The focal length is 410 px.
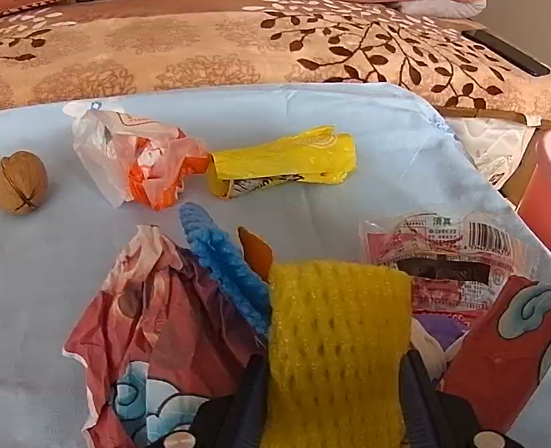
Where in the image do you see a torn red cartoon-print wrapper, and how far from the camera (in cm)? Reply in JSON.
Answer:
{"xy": [158, 340], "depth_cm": 11.4}

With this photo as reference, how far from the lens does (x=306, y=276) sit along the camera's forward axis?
115mm

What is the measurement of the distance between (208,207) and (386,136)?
0.507 ft

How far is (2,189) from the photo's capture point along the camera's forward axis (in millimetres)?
195

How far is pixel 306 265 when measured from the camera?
116mm

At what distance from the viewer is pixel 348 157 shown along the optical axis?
0.852ft

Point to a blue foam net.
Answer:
(219, 252)

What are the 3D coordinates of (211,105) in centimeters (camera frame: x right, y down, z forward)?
(-5.0, -8.9, 30.1)

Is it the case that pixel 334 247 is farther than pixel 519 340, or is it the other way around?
pixel 334 247

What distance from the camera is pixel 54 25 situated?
0.419 meters

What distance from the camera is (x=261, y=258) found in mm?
174

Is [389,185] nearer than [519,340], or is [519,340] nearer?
[519,340]

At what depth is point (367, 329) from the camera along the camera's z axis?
4.64 inches

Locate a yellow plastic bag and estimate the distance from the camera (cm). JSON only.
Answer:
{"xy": [286, 161], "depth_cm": 23.7}

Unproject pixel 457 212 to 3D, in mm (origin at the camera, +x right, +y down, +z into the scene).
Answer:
(120, -9, 256)

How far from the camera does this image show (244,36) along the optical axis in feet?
1.398

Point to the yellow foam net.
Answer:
(336, 380)

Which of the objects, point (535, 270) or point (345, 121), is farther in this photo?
point (345, 121)

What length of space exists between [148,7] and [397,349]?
20.45 inches

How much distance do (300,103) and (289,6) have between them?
28.4 cm

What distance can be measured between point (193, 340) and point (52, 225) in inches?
5.57
